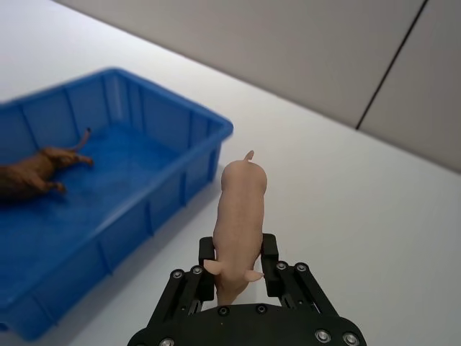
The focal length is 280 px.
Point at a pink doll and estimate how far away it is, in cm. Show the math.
Pixel: (239, 209)
Opposite edges: (215, 227), (262, 229)
Span in the image = sqrt((262 - 215)**2 + (229 - 227)**2) = 47 px
True span ~ 2.8 cm
Distance = focal length * true span / span in the image = 280 * 2.8 / 47 = 16.7 cm
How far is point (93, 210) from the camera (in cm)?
26.8
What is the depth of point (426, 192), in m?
0.36
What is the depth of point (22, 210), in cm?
25.5
